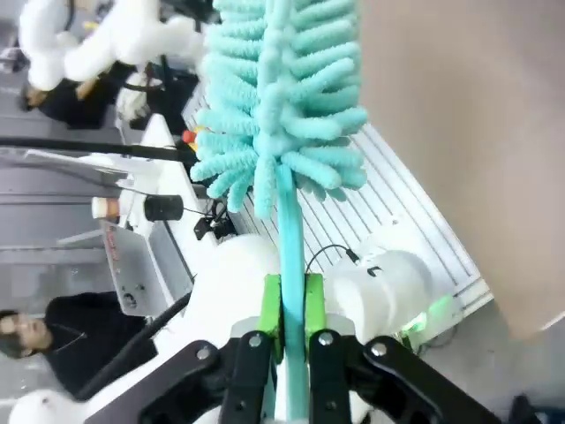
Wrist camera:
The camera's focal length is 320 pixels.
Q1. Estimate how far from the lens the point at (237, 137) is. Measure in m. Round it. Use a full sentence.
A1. From where the picture was taken, the point at (237, 137) is about 0.12 m away.

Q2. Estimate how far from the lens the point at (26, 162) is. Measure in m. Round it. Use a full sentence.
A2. From where the picture was taken, the point at (26, 162) is about 3.06 m away.

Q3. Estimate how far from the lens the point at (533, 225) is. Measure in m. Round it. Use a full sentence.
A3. From where the picture was taken, the point at (533, 225) is about 0.31 m away.

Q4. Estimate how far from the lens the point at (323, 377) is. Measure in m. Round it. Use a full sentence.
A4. From where the picture was taken, the point at (323, 377) is about 0.08 m away.

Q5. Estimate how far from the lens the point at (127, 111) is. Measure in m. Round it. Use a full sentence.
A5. From where the picture was taken, the point at (127, 111) is about 2.01 m away.

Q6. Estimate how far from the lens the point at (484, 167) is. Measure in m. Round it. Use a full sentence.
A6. From where the picture was taken, the point at (484, 167) is about 0.36 m away.

